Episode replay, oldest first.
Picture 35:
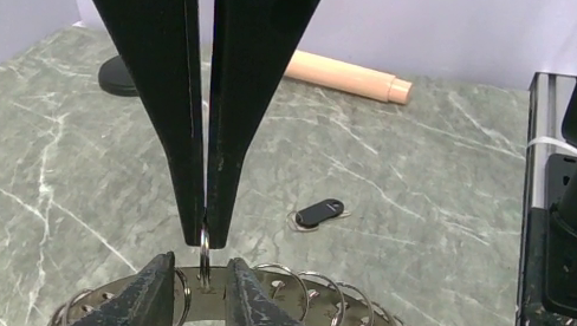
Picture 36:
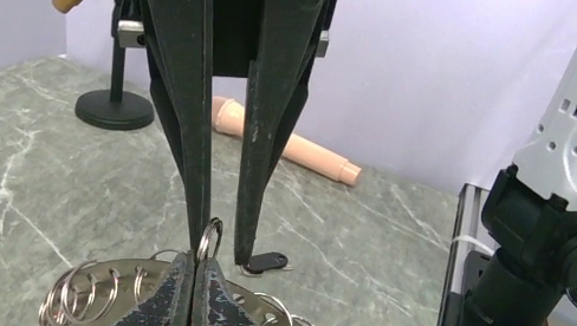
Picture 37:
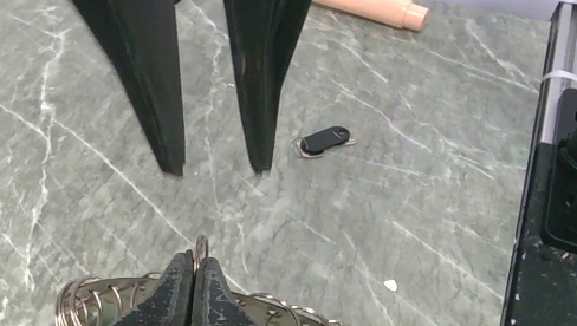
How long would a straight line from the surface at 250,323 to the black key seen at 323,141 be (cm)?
37.8 cm.
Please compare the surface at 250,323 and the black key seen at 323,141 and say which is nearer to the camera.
The surface at 250,323.
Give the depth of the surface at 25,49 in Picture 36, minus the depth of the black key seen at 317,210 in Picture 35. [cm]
34.3 cm.
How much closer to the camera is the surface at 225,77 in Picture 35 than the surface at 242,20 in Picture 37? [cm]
2.8 cm.
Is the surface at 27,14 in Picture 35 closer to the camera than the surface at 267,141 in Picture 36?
No.
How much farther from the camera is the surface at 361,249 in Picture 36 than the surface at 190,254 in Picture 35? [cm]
12.7 cm.
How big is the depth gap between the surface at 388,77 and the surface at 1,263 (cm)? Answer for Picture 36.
34.0 cm.
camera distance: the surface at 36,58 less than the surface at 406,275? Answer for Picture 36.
No.
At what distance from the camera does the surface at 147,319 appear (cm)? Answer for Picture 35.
9.2 cm.
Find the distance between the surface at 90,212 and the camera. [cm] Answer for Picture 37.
39.4 cm.
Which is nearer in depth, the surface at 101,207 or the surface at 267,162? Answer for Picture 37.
The surface at 267,162.
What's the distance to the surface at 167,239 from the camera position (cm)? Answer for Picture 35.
43.8 cm.
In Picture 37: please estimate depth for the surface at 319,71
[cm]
55.1 cm.
